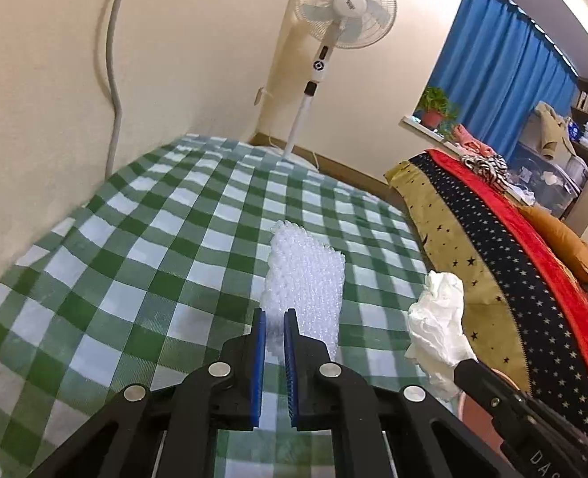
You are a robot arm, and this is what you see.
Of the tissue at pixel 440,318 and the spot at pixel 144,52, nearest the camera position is the tissue at pixel 440,318.
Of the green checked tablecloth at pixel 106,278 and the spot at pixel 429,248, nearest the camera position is the green checked tablecloth at pixel 106,278.
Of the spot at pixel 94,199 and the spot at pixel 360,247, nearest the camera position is the spot at pixel 94,199.
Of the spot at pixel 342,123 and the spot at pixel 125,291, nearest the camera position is the spot at pixel 125,291.
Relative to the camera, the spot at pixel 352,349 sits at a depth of 24.4 cm.
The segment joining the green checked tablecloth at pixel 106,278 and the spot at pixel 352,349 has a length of 23.3 cm.
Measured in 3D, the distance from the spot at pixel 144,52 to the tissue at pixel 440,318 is 40.8 cm.
